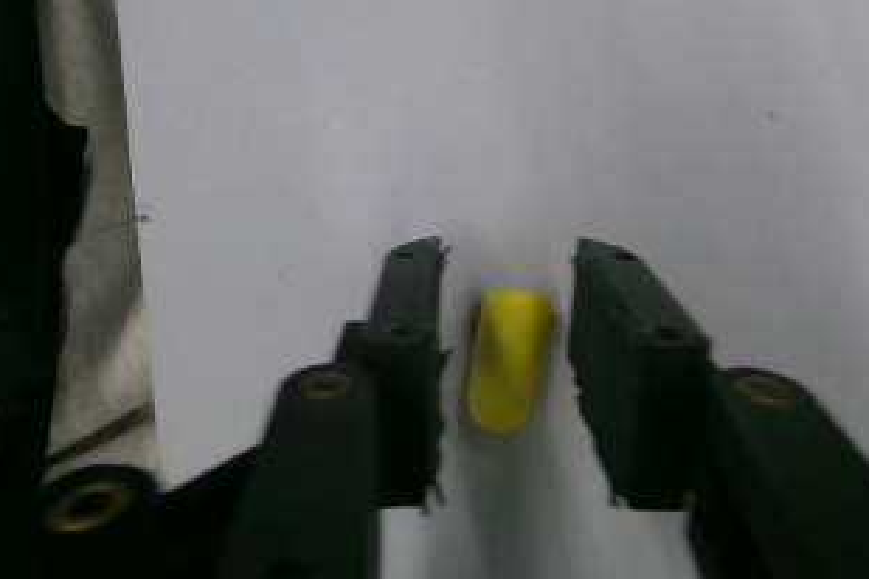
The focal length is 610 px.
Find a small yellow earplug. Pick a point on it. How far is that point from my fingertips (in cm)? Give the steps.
Where the fingertips would meet: at (494, 277), depth ~ 11.2 cm
Small yellow earplug: at (516, 310), depth ~ 10.5 cm
Ahead = object depth - fingertip depth = 10.5 - 11.2 = -0.7 cm
Right of the fingertips ~ 0.3 cm
Down from the fingertips ~ 0.5 cm
Total distance = sqrt(ahead**2 + right**2 + down**2) = sqrt((-0.7)**2 + 0.3**2 + 0.5**2) = 0.9 cm
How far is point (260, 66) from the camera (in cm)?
13.0
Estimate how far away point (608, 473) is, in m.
0.08
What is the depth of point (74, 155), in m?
0.20
